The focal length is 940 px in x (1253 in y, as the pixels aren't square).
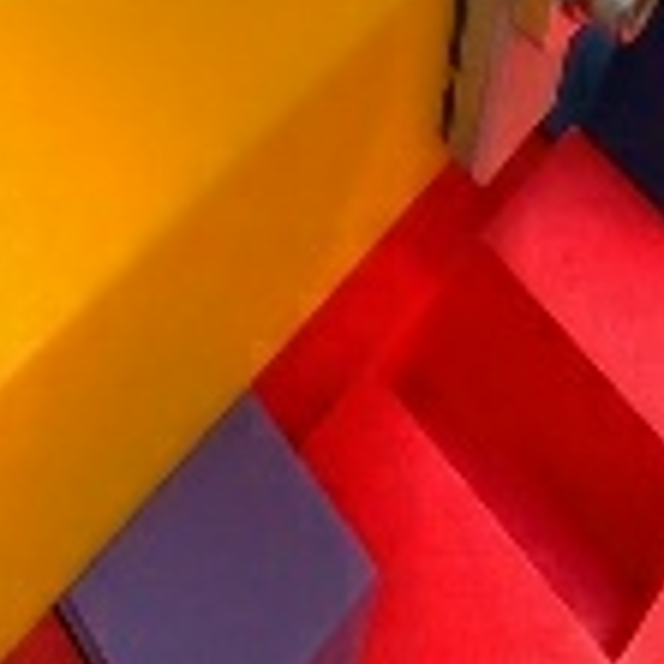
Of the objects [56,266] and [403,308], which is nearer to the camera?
[56,266]

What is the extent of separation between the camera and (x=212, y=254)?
0.102 metres

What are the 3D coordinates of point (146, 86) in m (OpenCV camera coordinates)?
(-0.020, -0.020, 0.099)

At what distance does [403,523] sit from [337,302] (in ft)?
0.145

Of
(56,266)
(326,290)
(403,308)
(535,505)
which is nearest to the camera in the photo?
(56,266)

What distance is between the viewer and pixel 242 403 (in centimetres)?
12.7

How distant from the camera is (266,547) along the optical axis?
0.395ft

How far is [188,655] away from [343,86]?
0.054 metres

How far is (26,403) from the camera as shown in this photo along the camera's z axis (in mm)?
89

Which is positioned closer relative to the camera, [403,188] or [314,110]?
[314,110]

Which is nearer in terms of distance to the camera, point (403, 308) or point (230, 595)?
point (230, 595)

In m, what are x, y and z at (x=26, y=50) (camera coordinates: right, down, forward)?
(-0.033, -0.023, 0.100)

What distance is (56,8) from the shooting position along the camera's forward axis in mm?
103

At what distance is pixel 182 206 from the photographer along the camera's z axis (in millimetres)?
94

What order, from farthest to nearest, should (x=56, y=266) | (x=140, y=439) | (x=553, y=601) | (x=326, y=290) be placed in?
(x=553, y=601)
(x=326, y=290)
(x=140, y=439)
(x=56, y=266)

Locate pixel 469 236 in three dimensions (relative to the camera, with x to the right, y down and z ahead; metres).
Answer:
(0.032, -0.017, 0.216)

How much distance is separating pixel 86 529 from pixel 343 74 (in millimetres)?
50

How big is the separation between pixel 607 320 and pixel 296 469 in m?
0.098

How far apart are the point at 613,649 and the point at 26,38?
14.9 centimetres

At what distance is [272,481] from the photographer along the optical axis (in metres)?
0.123

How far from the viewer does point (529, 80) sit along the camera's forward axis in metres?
0.128

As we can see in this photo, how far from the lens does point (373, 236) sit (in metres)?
0.134

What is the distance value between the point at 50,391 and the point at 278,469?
0.129 ft
